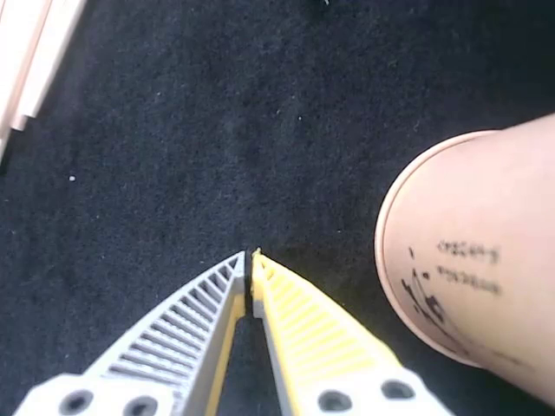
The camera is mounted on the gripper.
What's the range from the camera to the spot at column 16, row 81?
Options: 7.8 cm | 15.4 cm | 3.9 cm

15.4 cm

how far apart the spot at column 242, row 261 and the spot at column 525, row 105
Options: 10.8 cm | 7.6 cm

10.8 cm

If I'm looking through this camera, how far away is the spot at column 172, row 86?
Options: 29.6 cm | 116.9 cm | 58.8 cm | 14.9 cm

14.9 cm

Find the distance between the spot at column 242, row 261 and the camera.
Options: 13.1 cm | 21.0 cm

13.1 cm

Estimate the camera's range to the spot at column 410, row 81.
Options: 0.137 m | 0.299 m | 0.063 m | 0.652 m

0.137 m

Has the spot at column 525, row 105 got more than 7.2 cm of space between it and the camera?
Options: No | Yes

Yes

